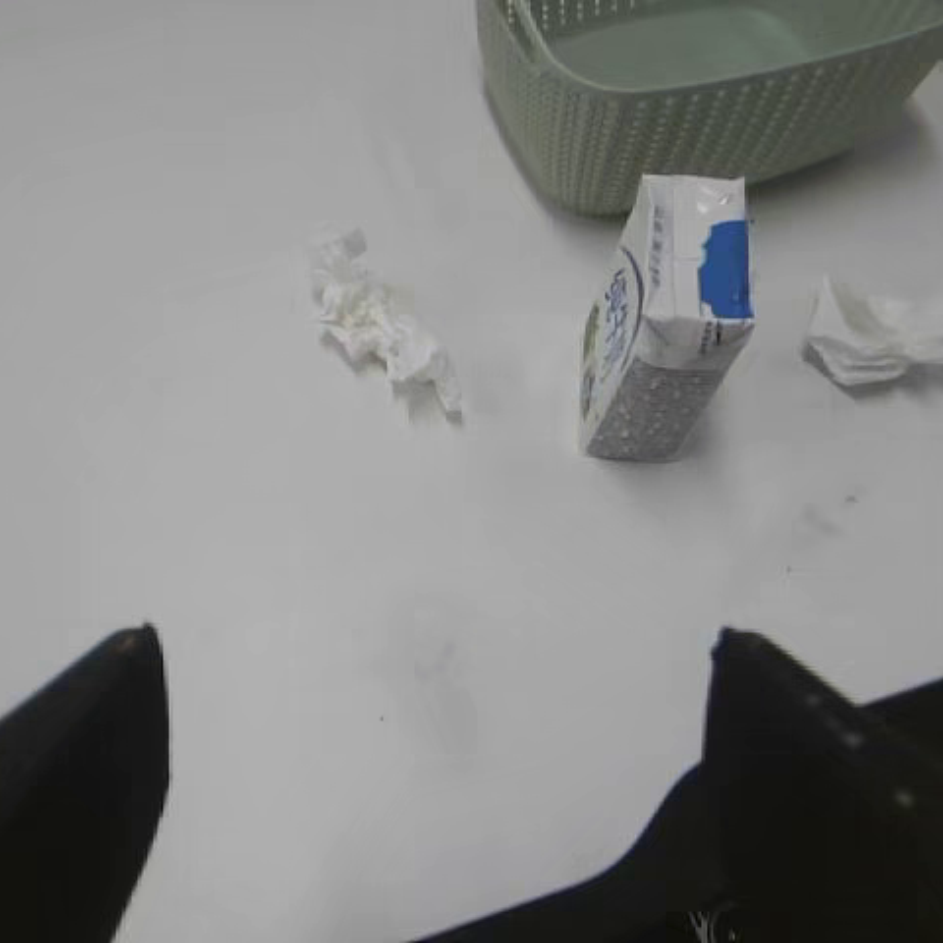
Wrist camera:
According to the wrist camera, the basket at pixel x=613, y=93 sits relative to the claw's center line at 7 cm up.
Horizontally, the basket is offset from the gripper to the right.
In this image, the depth of the basket is roughly 39 cm.
